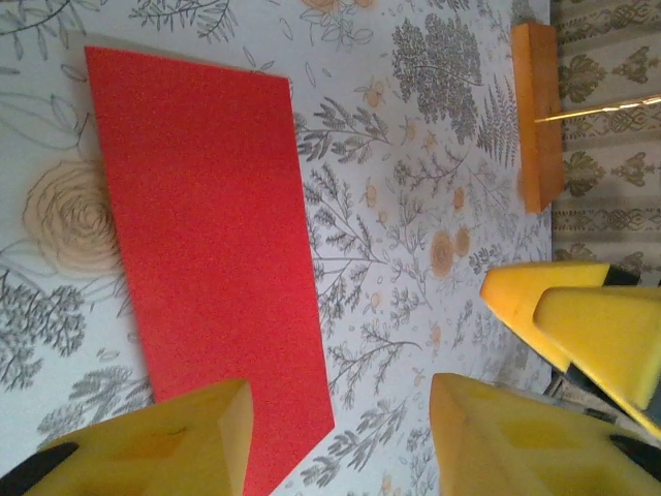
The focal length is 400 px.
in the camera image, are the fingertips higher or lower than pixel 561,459 higher
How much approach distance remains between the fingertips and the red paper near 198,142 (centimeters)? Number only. 10.1
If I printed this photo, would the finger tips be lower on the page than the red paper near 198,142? yes
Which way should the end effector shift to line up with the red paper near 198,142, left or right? left
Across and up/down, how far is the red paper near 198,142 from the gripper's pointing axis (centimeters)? left: 5.9, up: 3.9
